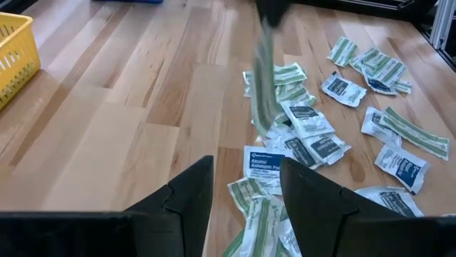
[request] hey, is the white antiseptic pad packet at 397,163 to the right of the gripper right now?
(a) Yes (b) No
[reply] (a) Yes
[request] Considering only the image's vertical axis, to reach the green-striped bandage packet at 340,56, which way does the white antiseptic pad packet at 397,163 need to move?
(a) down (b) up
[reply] (b) up
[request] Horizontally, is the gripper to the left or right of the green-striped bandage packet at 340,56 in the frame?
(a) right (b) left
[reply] (b) left
